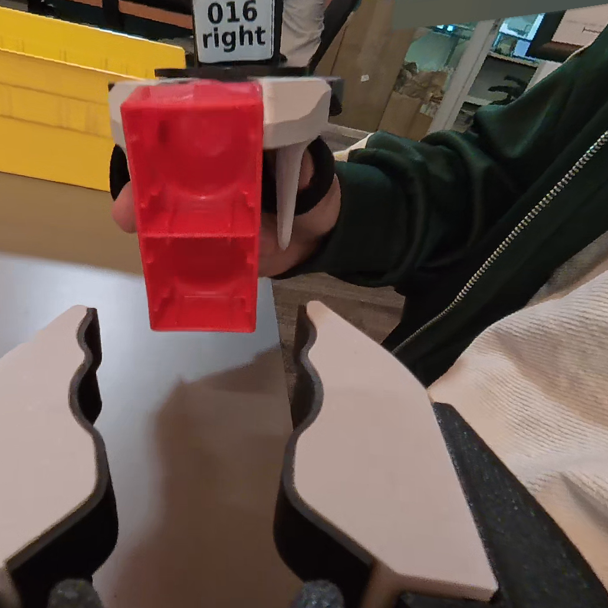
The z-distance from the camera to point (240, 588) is 173 mm.
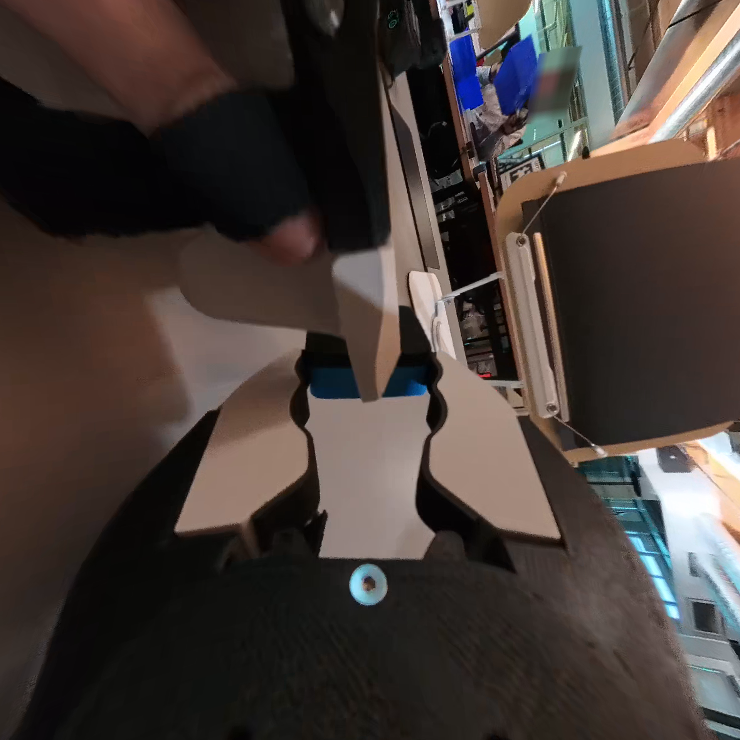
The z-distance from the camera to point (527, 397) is 373 mm.
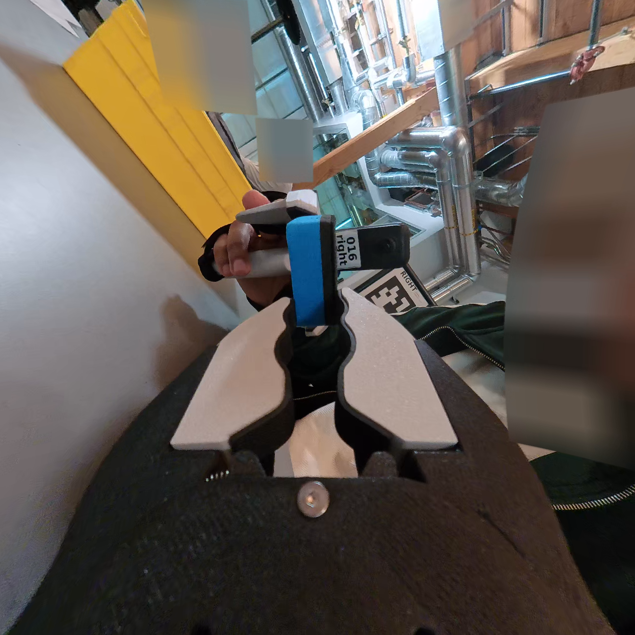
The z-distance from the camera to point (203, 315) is 262 mm.
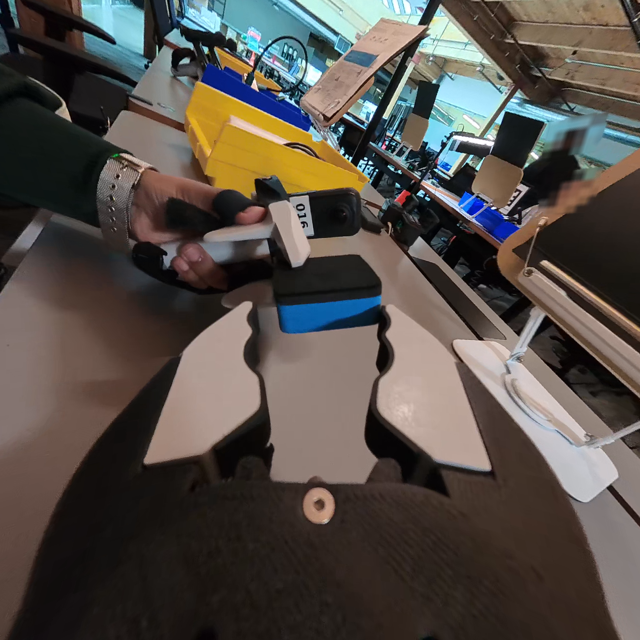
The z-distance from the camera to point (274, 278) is 136 mm.
